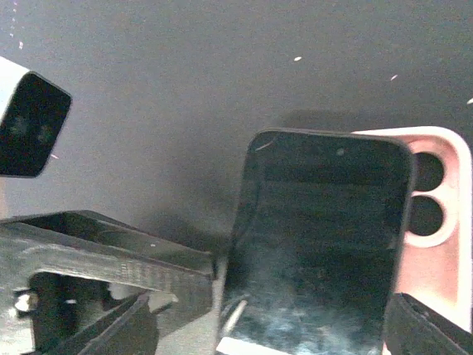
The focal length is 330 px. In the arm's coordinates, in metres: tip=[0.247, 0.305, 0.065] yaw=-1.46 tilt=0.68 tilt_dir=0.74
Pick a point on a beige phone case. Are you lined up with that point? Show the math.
Beige phone case: at (435, 269)
Spot straight below the gripper: (312, 289)
Gap right in the image ~ 0.045 m
Gap up in the image ~ 0.008 m
Image right, in the arm's axes = (cos(yaw), sin(yaw)) = (cos(-1.46), sin(-1.46)) = (0.111, -0.994)
Image up, in the arm's axes = (-sin(yaw), cos(yaw)) = (0.994, 0.111)
Move = gap right * image right + gap up * image up = 0.045 * (0.111, -0.994) + 0.008 * (0.994, 0.111) = (0.013, -0.044) m
Target = tip + move = (0.247, 0.305) + (0.013, -0.044) = (0.260, 0.261) m
Length of the move = sqrt(0.013**2 + (-0.044)**2) = 0.046 m
Lined up (within 0.02 m)? 0.046 >= 0.02, so no
